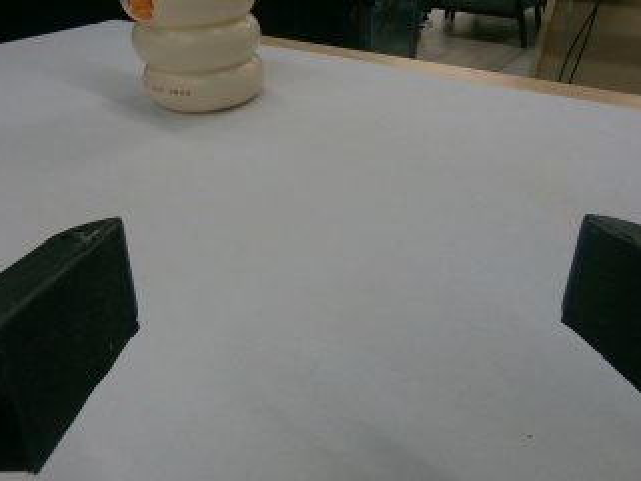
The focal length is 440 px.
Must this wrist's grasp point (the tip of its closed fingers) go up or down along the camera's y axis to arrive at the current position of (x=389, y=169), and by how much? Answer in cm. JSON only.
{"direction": "up", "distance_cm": 5.3}

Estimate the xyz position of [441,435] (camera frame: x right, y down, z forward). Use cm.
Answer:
(3.9, 6.2, 13.9)

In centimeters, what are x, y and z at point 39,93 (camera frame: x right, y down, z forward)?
(-26.9, -14.1, 41.0)

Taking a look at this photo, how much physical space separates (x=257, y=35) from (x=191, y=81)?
2.67 inches

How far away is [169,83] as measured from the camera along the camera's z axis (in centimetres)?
33.7

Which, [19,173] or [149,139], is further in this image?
[149,139]

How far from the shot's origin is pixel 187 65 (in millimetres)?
328

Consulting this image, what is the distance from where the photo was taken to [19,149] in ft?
1.030

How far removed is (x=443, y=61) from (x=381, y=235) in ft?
9.562

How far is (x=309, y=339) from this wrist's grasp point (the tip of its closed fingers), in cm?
6.7

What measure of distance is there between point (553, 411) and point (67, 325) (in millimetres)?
146

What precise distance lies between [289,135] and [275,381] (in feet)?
0.682

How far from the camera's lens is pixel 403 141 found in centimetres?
30.6

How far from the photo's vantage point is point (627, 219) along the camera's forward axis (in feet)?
0.738

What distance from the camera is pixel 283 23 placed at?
58.80 inches

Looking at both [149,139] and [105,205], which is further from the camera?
[149,139]

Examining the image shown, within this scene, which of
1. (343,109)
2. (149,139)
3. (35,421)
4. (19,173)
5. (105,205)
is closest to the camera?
(35,421)

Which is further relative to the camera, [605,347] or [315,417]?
[315,417]

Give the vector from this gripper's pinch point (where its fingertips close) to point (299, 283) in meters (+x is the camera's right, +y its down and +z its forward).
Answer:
(-0.018, 0.011, 0.083)

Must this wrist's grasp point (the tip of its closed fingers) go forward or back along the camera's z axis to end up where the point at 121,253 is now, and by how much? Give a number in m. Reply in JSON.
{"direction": "back", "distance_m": 0.028}

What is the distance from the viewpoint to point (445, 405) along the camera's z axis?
0.147m

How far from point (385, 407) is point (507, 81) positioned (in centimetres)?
40.9

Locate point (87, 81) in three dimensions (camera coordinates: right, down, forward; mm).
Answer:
(-236, -161, 436)

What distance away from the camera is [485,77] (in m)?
0.461

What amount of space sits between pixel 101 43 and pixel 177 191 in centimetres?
42.7

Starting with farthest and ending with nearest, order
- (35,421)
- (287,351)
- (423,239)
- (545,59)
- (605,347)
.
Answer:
(545,59)
(423,239)
(287,351)
(605,347)
(35,421)

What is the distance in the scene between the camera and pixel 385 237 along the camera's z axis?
220 millimetres
